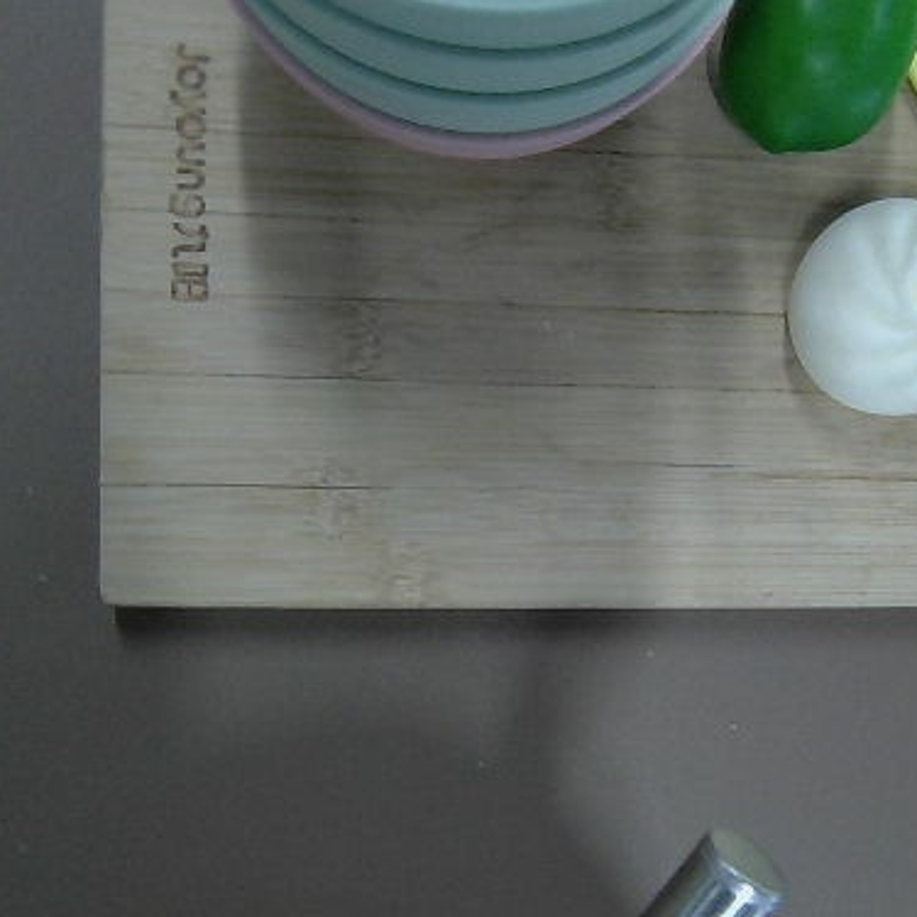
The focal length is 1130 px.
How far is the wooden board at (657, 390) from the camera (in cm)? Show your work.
True size ≈ 14.6 cm
Edge pixels: (657, 101), (657, 605)
Apparent size = 605 − 101 = 504 px
Distance = focal length × true size / apparent size = 1130 × 14.6 / 504 = 32.7 cm
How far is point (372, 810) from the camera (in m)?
0.334
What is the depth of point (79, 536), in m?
0.325
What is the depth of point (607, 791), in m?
0.341
